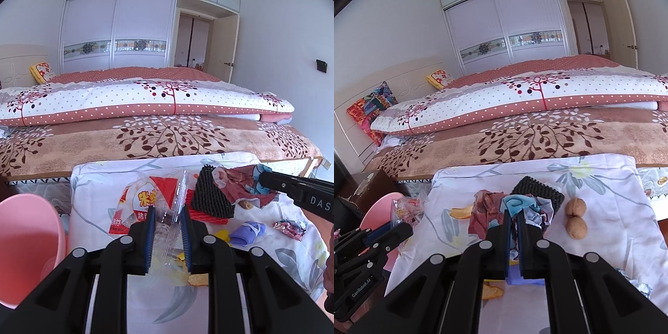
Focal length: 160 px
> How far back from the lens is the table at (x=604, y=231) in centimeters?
Approximately 19.2 centimeters
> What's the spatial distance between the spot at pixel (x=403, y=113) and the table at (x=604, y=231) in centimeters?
Approximately 96.3 centimeters
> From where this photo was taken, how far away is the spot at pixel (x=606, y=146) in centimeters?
Approximately 32.6 centimeters
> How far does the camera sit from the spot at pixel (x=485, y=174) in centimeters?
Approximately 36.9 centimeters
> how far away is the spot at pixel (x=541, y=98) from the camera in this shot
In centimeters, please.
Approximately 48.6 centimeters
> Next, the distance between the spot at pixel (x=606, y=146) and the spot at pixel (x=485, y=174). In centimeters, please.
Approximately 30.6 centimeters
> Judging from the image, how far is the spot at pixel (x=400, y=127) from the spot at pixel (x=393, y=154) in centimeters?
Approximately 14.0 centimeters
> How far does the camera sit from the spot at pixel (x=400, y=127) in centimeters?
Approximately 66.2 centimeters
